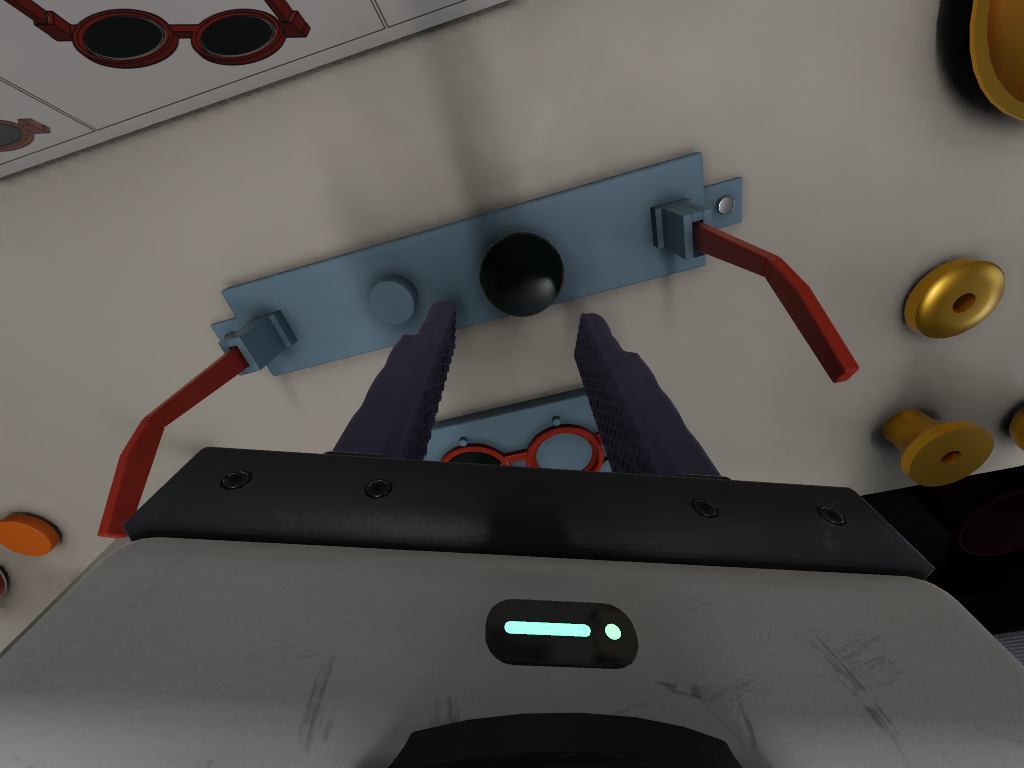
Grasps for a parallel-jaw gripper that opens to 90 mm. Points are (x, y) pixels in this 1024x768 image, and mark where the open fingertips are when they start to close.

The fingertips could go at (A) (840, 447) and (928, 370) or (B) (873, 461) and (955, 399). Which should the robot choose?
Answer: B

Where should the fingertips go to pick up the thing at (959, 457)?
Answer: [[869, 465], [960, 395]]

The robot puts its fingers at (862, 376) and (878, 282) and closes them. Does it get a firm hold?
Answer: No

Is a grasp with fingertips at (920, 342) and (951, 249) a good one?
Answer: Yes

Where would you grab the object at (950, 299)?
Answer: [[904, 346], [991, 239]]

